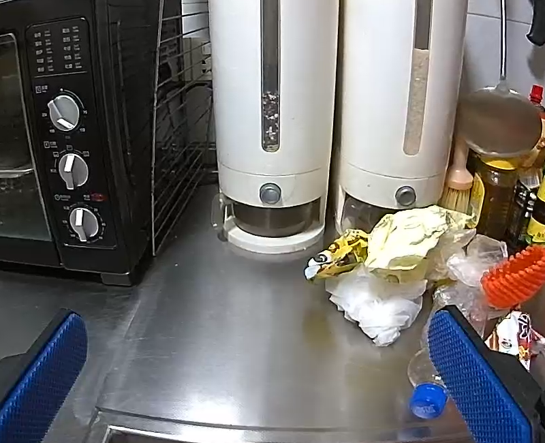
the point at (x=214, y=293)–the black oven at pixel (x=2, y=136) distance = 31.7 centimeters.
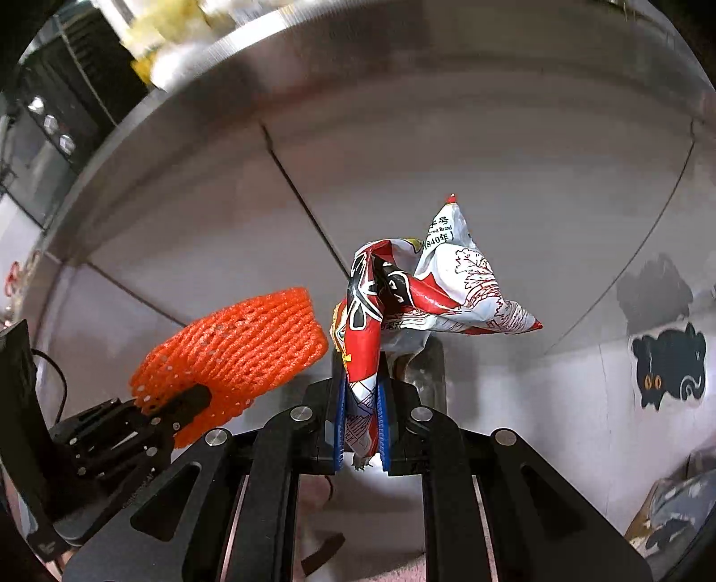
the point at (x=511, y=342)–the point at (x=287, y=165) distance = 53.1 centimeters.
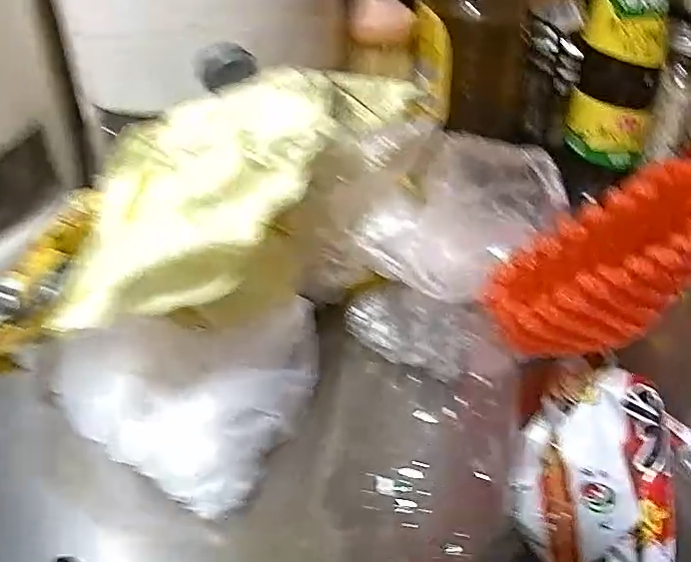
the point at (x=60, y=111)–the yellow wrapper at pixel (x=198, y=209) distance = 23.7 centimeters.
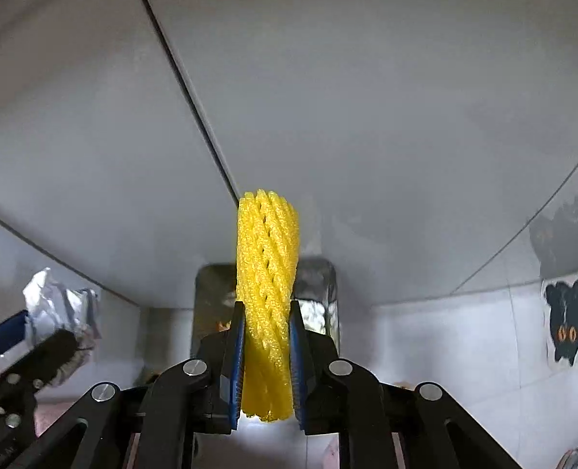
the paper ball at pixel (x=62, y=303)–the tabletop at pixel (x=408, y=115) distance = 24.6 centimeters.
